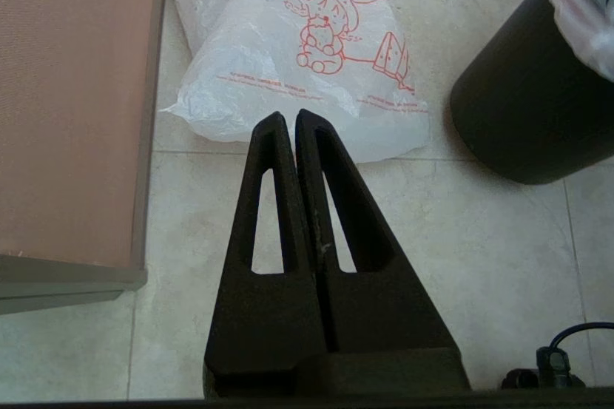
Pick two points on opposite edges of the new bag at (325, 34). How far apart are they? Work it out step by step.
Actual span ≈ 31.9 cm
Endpoints: (183, 26), (405, 40)
Span in pixels = √((405 - 183)² + (40 - 26)²) = 222 px
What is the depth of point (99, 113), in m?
0.47
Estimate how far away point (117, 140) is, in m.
0.53
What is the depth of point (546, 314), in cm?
65.9
